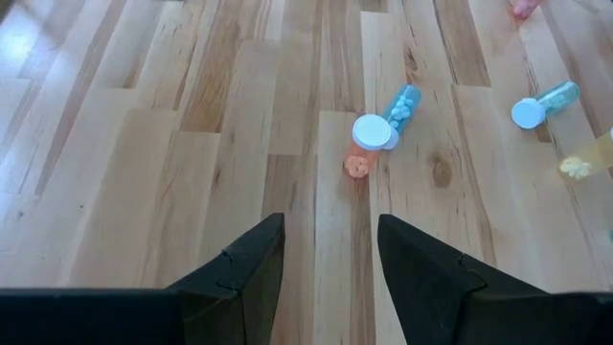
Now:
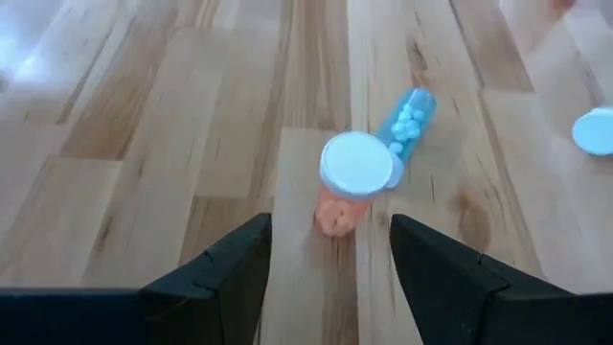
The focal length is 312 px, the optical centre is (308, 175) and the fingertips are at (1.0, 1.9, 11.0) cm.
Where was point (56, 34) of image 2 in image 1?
[159, 45]
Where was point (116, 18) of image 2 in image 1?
[197, 33]
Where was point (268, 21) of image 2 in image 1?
[304, 34]
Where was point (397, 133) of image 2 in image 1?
[395, 115]
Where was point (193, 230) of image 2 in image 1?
[270, 177]
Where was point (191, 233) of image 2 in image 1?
[268, 178]
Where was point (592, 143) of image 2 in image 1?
[523, 121]
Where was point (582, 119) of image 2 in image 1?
[517, 105]
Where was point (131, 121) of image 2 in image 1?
[221, 107]
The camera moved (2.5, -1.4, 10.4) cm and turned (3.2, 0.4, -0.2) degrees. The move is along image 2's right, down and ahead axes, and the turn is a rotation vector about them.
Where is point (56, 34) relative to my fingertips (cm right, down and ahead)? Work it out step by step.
Match in image 1: (159, 45)
Lens distortion: small
Without the rotation = (159, 45) rotated by (-3.2, -0.4, 0.2) degrees = (160, 64)
Parallax in x = 160 - 56 = 104 px
Pixels from centre = 160 - 308 = -148 px
Depth = (focal length * move right - pixels from centre * move ahead) / parallax = (312 * 2.5 - (-148) * 10.4) / 104 = (780 - (-1539.2)) / 104 = 2319.2 / 104 = 22.3 cm
Right of the camera ~ -18.3 cm
Down from the camera ~ -10.3 cm
From the fingertips = (right, down, depth) - fingertips = (-18.3, -10.3, 22.3) - (1.0, 1.9, 11.0) = (-19.3, -12.2, 11.3) cm
Between the fingers? no
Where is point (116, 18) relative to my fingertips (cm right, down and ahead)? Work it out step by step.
Match in image 1: (197, 33)
Lens distortion: small
Without the rotation = (197, 33) rotated by (-3.2, -0.4, 0.2) degrees = (198, 53)
Parallax in x = 198 - 116 = 82 px
Pixels from centre = 198 - 308 = -110 px
Depth = (focal length * move right - pixels from centre * move ahead) / parallax = (312 * 2.5 - (-110) * 10.4) / 82 = (780 - (-1144)) / 82 = 1924 / 82 = 23.5 cm
Right of the camera ~ -14.8 cm
Down from the camera ~ -12.0 cm
From the fingertips = (right, down, depth) - fingertips = (-14.8, -12.0, 23.5) - (1.0, 1.9, 11.0) = (-15.8, -13.9, 12.5) cm
Between the fingers? no
